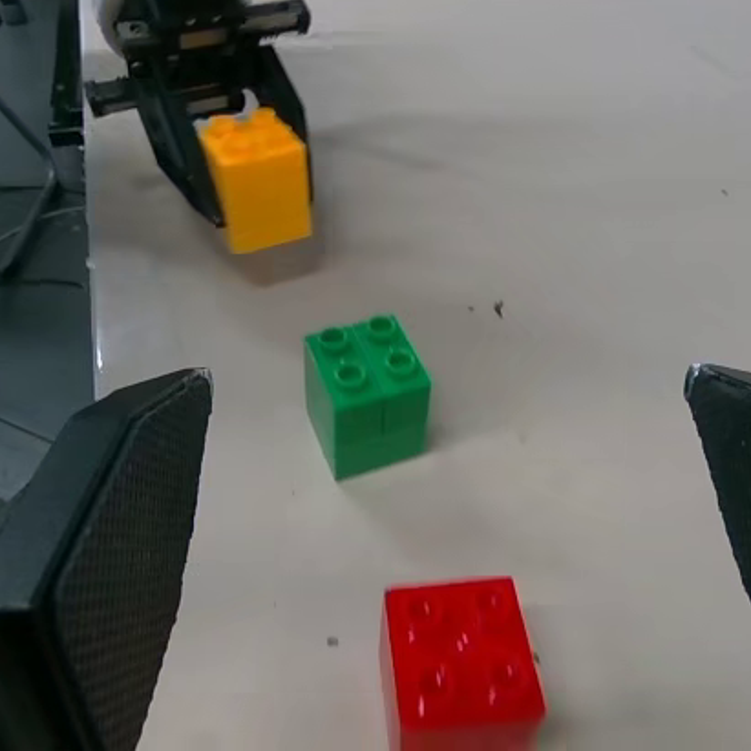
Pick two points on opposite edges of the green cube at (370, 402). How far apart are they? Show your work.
Real span ≈ 4.6 cm
Endpoints: (347, 323), (390, 465)
Apparent span = √((390 - 347)² + (465 - 323)²) = 148 px
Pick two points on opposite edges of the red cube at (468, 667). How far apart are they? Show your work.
Real span ≈ 3.1 cm
Endpoints: (385, 676), (532, 661)
Apparent span = √((532 - 385)² + (676 - 661)²) = 148 px
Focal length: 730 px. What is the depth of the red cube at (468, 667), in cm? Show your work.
Distance = focal length · real span / apparent span = 730 · 3.1 / 148 = 15.3 cm
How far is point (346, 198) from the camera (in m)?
0.331
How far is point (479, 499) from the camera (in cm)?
21.8
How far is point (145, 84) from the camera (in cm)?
28.2
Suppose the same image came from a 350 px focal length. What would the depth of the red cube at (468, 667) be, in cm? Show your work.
Distance = focal length · real span / apparent span = 350 · 3.1 / 148 = 7.3 cm
